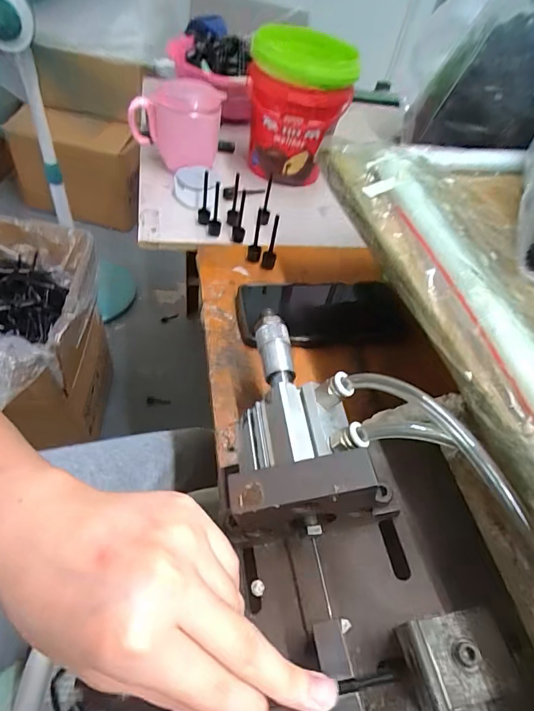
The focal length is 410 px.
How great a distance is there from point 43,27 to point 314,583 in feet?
4.578

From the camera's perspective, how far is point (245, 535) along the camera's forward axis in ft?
0.749

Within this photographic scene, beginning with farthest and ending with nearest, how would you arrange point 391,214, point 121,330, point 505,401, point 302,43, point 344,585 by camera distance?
point 121,330 → point 302,43 → point 391,214 → point 344,585 → point 505,401

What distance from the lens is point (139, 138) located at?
0.532 metres

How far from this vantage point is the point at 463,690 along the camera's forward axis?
0.190m

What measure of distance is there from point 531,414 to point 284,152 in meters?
0.469

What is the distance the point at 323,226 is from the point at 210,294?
0.232 m

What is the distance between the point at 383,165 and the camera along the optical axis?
32.1 cm

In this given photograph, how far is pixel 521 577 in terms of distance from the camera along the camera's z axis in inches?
9.05

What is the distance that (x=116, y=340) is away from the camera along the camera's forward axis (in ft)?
4.138

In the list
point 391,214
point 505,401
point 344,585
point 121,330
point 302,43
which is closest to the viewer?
point 505,401

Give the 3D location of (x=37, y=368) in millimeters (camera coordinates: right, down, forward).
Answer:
(-361, 20, 637)

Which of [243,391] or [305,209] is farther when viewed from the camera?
[305,209]

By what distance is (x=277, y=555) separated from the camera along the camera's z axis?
9.47 inches

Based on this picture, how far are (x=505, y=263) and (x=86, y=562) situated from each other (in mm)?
292

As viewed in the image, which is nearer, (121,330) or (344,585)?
(344,585)

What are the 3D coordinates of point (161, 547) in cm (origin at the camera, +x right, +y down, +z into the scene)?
(-4.1, 7.4, 15.7)

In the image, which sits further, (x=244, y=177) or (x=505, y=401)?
(x=244, y=177)

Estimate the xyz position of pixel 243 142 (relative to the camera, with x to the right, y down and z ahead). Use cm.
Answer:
(-4.2, -37.3, 70.8)

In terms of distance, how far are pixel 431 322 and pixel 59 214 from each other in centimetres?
120.1

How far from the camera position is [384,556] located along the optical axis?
232 millimetres

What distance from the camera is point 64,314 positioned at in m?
0.717

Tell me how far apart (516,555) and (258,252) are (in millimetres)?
344
